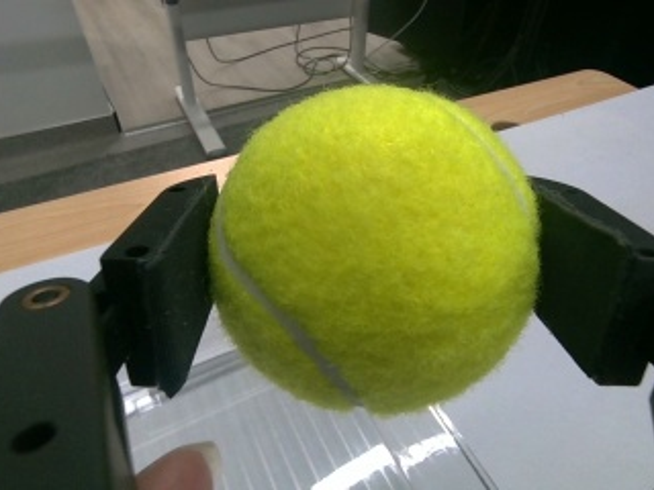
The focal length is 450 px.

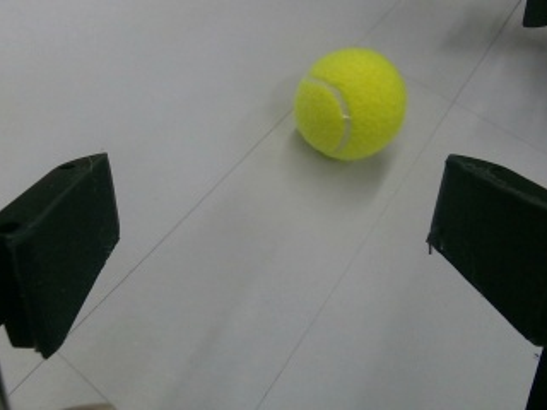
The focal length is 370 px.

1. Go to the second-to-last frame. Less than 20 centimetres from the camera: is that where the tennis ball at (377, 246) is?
Yes.
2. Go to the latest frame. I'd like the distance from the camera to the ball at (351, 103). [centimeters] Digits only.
20.4
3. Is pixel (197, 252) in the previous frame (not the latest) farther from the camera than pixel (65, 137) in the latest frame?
No.
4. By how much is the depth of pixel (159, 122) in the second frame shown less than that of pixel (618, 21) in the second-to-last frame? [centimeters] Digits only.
104.5
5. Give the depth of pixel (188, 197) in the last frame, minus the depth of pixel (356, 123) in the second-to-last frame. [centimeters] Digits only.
13.5
